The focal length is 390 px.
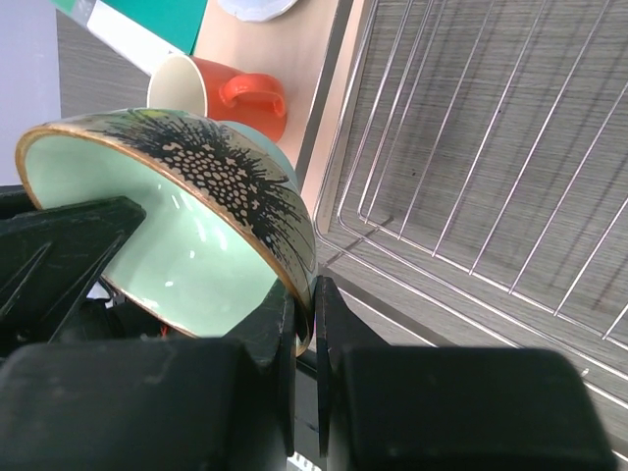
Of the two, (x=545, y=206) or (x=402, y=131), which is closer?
(x=545, y=206)

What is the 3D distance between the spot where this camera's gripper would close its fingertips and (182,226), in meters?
0.075

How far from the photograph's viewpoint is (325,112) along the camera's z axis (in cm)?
33.4

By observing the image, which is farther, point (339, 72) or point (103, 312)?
point (103, 312)

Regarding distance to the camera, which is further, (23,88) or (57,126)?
(23,88)

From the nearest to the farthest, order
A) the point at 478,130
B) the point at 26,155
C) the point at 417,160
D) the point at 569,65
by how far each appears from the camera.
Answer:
1. the point at 26,155
2. the point at 569,65
3. the point at 478,130
4. the point at 417,160

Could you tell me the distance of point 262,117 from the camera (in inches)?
12.99

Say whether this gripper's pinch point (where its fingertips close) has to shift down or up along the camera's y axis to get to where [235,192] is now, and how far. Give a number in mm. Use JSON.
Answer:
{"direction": "up", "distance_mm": 30}

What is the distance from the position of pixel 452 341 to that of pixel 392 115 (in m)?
0.196

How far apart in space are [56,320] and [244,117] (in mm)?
203

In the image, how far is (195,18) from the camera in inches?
15.96

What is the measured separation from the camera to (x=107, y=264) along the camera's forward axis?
0.570 feet

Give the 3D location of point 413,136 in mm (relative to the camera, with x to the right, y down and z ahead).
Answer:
(79, -79, 309)

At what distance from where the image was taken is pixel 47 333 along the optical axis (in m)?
0.167

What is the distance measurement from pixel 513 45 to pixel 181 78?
257 mm

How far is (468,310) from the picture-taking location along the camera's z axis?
312mm

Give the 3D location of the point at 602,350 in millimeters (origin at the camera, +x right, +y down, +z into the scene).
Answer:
(201, 81, 265)

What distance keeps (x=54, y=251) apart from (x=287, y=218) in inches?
4.20

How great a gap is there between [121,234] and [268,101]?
197 mm

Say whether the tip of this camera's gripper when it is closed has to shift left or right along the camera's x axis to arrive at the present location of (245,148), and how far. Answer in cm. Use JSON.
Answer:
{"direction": "left", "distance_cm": 2.0}

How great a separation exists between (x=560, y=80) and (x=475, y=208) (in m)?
0.100

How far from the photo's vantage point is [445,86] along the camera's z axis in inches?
11.36

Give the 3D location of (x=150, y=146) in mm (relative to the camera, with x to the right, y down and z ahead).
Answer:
(-43, -23, 101)

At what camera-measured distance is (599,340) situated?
0.870 feet

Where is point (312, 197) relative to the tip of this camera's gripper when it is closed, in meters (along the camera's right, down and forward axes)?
(0.000, -0.052, 0.208)

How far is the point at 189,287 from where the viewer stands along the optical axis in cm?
18.9

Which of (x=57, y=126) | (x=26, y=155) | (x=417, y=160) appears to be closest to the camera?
(x=57, y=126)
